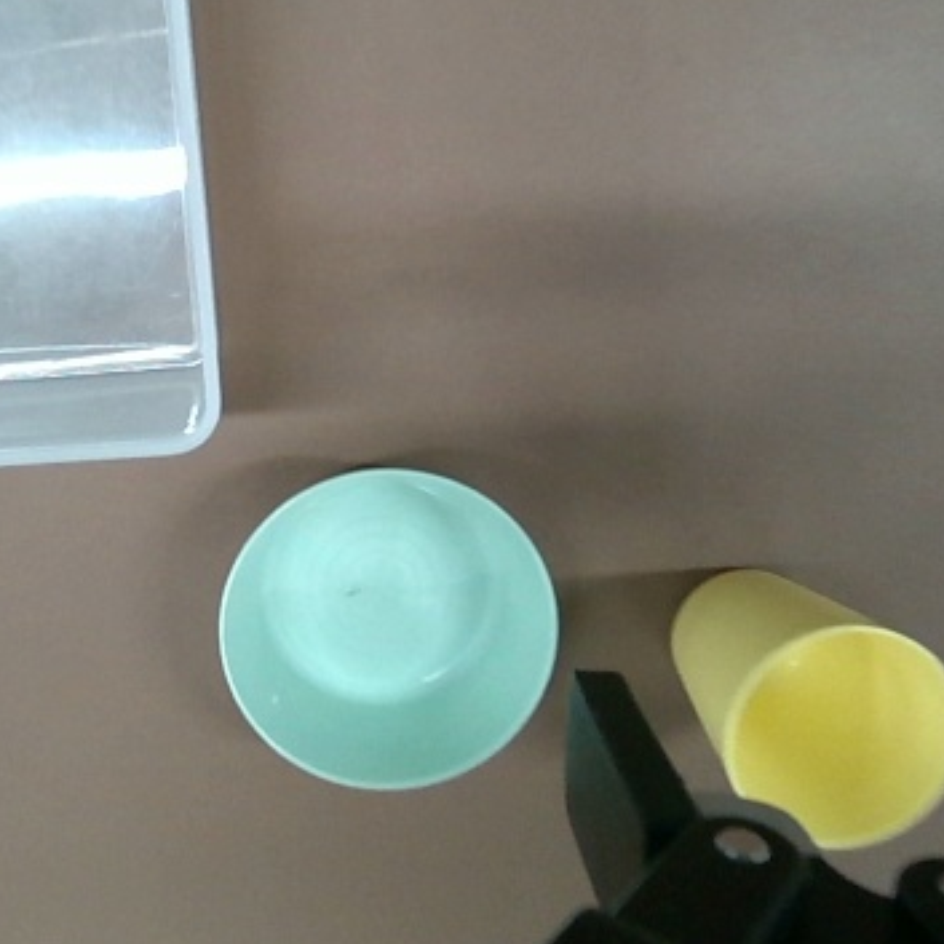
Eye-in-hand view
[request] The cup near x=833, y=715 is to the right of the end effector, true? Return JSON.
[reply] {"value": true}
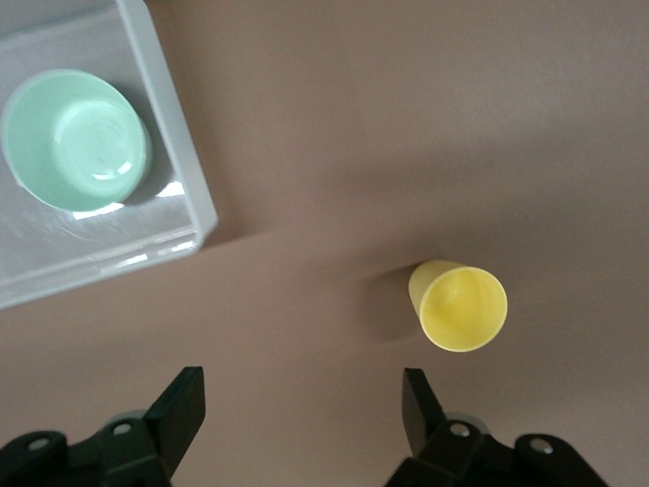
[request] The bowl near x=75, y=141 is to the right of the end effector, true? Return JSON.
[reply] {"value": false}
